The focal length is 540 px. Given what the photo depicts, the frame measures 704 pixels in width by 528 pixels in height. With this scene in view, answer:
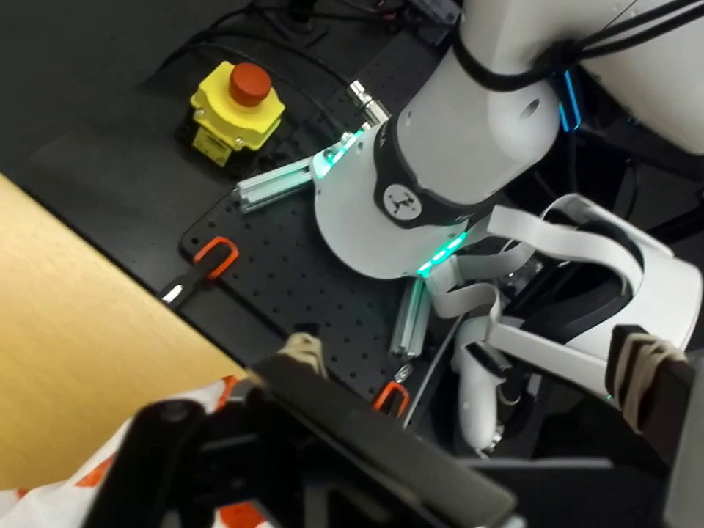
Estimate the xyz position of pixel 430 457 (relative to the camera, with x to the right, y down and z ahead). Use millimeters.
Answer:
(12, 31, 85)

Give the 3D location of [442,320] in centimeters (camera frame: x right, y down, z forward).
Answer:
(9.6, 5.9, 56.5)

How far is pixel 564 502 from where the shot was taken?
8.2 centimetres

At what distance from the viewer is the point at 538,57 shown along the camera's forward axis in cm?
34.2

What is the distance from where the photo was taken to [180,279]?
0.49m

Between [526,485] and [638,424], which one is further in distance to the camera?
[638,424]

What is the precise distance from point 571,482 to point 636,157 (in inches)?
29.54

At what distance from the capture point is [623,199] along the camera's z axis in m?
0.71

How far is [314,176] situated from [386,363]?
20.3 centimetres

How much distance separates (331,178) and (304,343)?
39.0 cm

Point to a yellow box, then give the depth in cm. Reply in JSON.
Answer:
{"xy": [235, 117], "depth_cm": 51.0}

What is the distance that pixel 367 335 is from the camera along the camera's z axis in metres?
0.54

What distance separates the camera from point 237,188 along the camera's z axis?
0.53 meters

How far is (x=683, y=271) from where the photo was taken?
47.3 centimetres

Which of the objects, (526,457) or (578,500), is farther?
(526,457)

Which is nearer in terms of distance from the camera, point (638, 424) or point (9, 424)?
point (638, 424)

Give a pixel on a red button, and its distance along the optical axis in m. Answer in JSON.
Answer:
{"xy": [251, 83], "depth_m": 0.504}

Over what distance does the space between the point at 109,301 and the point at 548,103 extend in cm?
35.3

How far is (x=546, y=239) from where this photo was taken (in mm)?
452
